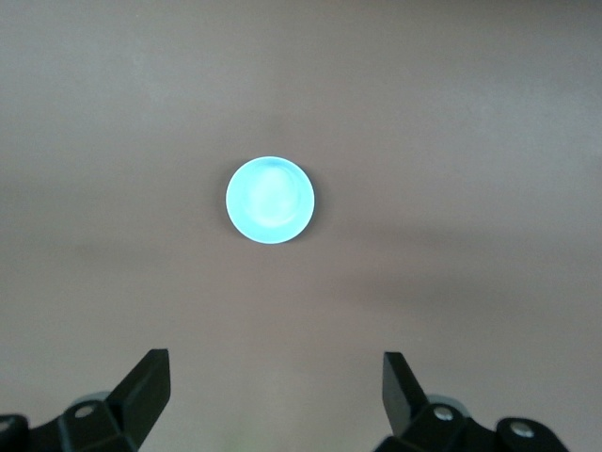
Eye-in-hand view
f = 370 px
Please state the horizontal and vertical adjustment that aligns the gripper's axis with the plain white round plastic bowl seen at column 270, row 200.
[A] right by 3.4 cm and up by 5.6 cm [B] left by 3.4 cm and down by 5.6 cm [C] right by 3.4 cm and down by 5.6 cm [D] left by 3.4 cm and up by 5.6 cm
D
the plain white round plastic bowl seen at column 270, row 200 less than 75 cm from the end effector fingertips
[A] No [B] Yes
B
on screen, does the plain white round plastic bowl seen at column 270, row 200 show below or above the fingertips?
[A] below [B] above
B
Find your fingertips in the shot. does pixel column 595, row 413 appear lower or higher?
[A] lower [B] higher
A
